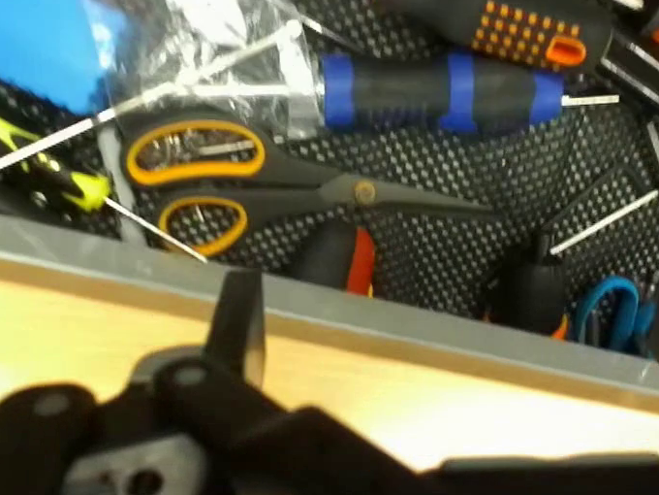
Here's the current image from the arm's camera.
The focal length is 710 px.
Q: Tell me which of point (319,478) and point (149,436) is more distant from the lens.
1) point (149,436) 2) point (319,478)
A: 1
Q: I'm wondering how far point (149,436) is from point (476,14).
1) 16 centimeters 2) 5 centimeters 3) 28 centimeters 4) 9 centimeters
A: 3
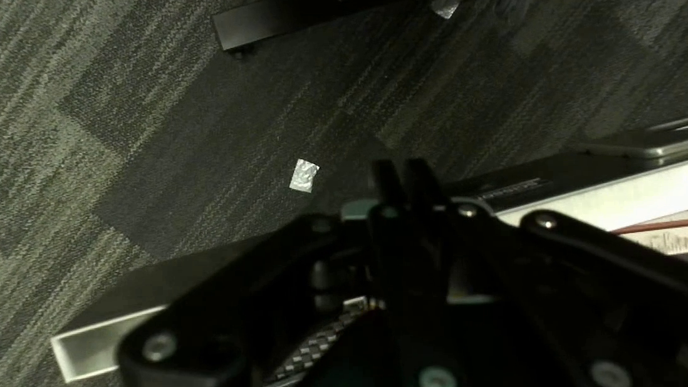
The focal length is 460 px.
Q: I'm wondering how far point (567,128) is from point (534,139).
1) 23 centimeters 2) 13 centimeters 3) 7 centimeters 4) 4 centimeters
A: 3
